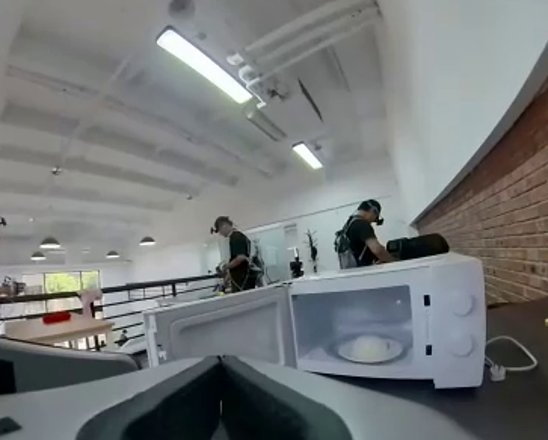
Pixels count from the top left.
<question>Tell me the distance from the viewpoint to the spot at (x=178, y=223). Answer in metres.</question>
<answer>Around 5.36 metres</answer>
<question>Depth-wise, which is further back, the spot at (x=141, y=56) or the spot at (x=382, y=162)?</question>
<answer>The spot at (x=382, y=162)</answer>
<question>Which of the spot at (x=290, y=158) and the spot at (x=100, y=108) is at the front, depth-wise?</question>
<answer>The spot at (x=100, y=108)</answer>
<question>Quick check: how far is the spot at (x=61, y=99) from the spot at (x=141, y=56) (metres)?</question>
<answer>Around 1.26 metres</answer>
